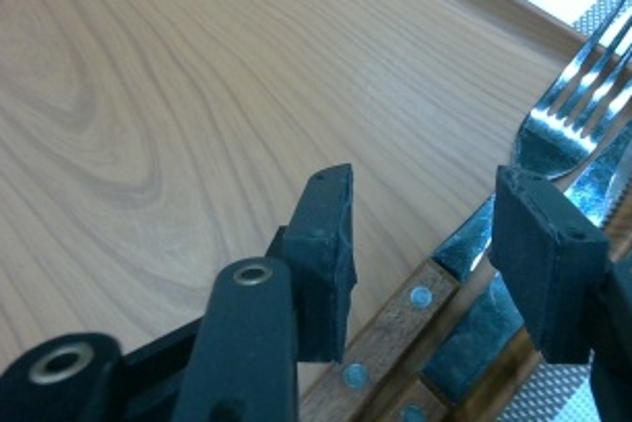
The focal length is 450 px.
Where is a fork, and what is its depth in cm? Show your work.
Location: (560, 135)
Edges: (562, 70), (617, 114)
Apparent size = sqrt((617 - 562)**2 + (114 - 70)**2) = 70 px
True size ~ 2.3 cm
Depth = focal length * true size / apparent size = 450 * 2.3 / 70 = 14.8 cm
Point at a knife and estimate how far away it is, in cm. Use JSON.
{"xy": [358, 392], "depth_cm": 11.8}
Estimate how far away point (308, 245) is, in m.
0.07
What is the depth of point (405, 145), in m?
0.15
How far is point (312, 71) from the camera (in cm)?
17.2
